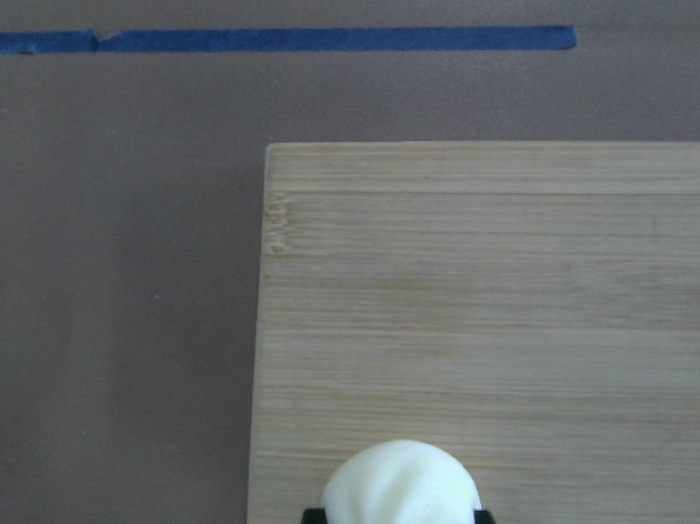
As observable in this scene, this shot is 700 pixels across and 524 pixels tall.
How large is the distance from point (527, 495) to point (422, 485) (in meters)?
0.044

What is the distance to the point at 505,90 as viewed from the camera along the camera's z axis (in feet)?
0.663

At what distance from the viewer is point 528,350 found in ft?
0.563

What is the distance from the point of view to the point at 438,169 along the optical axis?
18.3cm

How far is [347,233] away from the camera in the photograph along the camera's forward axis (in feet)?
0.594

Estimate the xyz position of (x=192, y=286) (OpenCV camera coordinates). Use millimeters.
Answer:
(-60, 10, 198)

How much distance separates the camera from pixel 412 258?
0.586 feet

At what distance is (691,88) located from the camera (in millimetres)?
197

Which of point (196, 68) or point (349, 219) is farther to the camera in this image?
point (196, 68)

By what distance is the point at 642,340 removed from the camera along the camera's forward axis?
0.170 meters

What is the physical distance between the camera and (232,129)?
0.206 metres

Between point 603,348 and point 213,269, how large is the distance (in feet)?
0.466

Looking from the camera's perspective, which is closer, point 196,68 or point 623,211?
point 623,211

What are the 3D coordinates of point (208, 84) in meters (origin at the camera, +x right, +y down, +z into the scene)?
(-0.058, -0.072, 0.210)

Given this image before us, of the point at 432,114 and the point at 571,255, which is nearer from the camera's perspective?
the point at 571,255

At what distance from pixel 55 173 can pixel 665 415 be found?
241 mm

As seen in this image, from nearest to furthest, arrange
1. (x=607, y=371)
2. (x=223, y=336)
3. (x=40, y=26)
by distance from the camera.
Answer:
(x=607, y=371) < (x=223, y=336) < (x=40, y=26)

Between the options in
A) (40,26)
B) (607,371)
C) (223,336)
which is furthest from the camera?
(40,26)

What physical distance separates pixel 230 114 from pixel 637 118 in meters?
0.159

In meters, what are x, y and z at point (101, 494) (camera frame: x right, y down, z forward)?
(-0.091, 0.086, 0.189)

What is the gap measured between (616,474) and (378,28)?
0.185 meters

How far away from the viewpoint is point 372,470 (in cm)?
15.1

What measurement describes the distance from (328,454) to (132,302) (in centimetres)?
9.5
